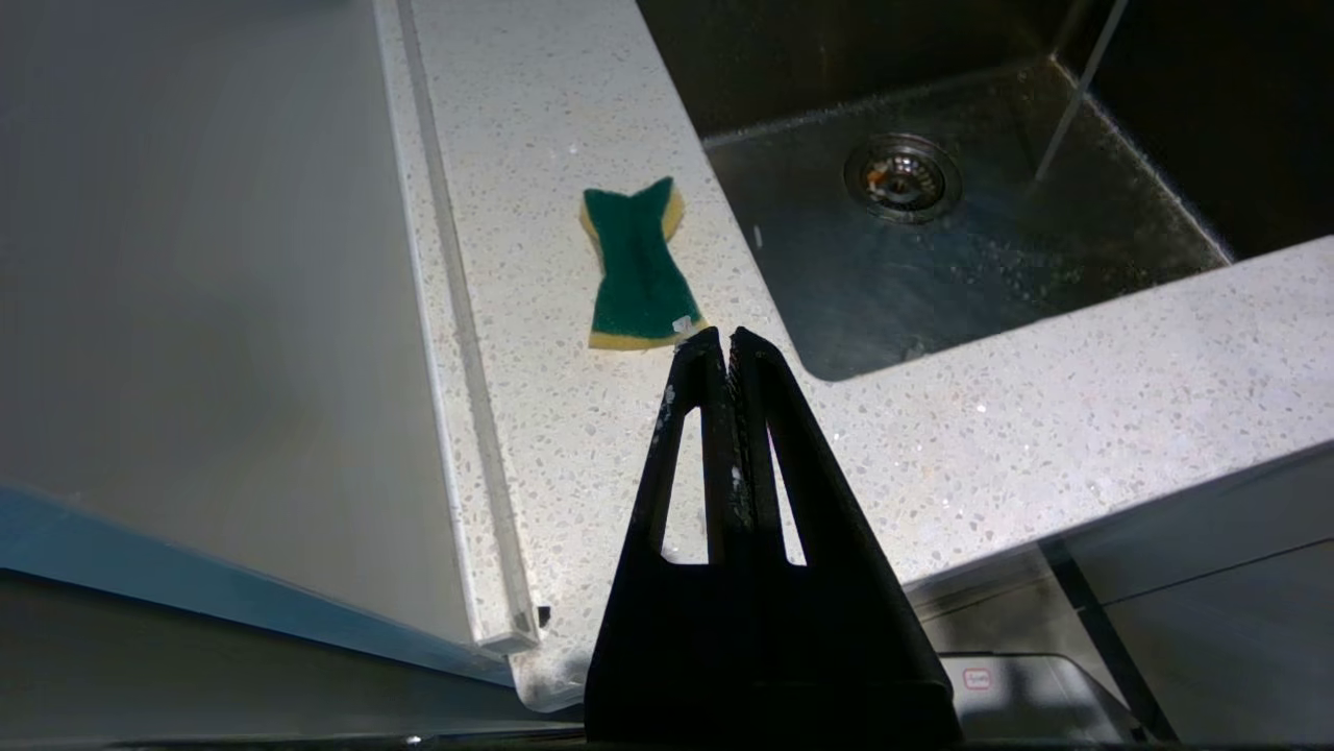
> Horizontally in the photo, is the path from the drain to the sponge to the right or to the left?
left
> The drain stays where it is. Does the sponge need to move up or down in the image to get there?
up
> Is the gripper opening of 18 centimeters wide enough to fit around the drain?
yep
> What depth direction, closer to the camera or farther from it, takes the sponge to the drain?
farther
